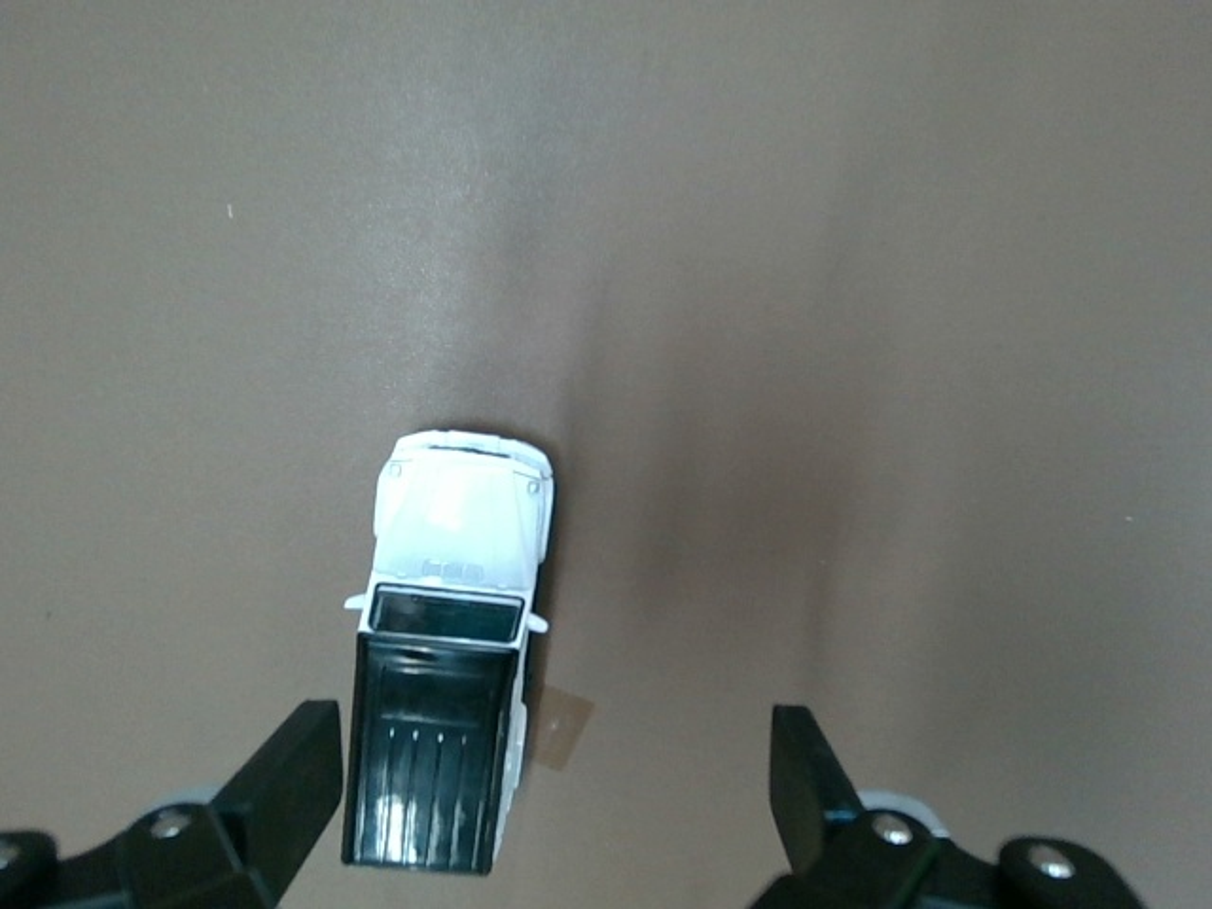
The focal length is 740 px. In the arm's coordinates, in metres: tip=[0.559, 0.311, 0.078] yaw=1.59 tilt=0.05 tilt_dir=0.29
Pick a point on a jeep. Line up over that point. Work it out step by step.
Jeep: at (451, 646)
Going straight down, the gripper lands at: (572, 592)
Offset right in the picture ≈ -0.032 m
Offset up in the picture ≈ 0.003 m
Picture right, in the arm's axes = (cos(yaw), sin(yaw)) = (cos(1.59), sin(1.59)) = (-0.019, 1.000)
Picture up, in the arm's axes = (-sin(yaw), cos(yaw)) = (-1.000, -0.019)
Move = offset right × picture right + offset up × picture up = -0.032 × (-0.019, 1.000) + 0.003 × (-1.000, -0.019) = (-0.002, -0.032) m
Goal = tip + move = (0.559, 0.311) + (-0.002, -0.032) = (0.557, 0.279) m
Length of the move = √((-0.002)² + (-0.032)²) = 0.032 m
Lined up already (within 0.02 m)? 0.032 ≥ 0.02, so no
